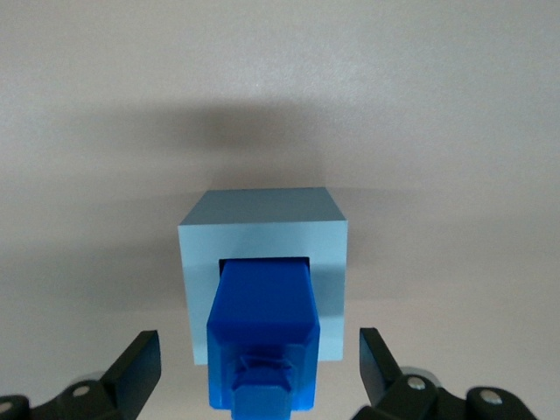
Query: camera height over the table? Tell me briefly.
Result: The camera is at 0.251m.
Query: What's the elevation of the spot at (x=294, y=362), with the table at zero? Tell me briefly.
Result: Its height is 0.138m.
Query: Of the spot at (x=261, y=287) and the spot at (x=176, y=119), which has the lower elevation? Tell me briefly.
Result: It's the spot at (x=176, y=119).
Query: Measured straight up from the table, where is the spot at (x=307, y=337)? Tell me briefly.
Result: Its height is 0.136m.
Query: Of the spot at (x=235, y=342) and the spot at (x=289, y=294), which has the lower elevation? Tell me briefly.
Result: The spot at (x=289, y=294) is lower.
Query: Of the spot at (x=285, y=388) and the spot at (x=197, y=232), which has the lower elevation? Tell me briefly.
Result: The spot at (x=197, y=232) is lower.
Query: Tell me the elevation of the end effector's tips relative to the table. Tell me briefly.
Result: The tips are 0.116m up.
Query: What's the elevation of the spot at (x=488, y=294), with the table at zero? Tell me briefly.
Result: It's 0.000m up.
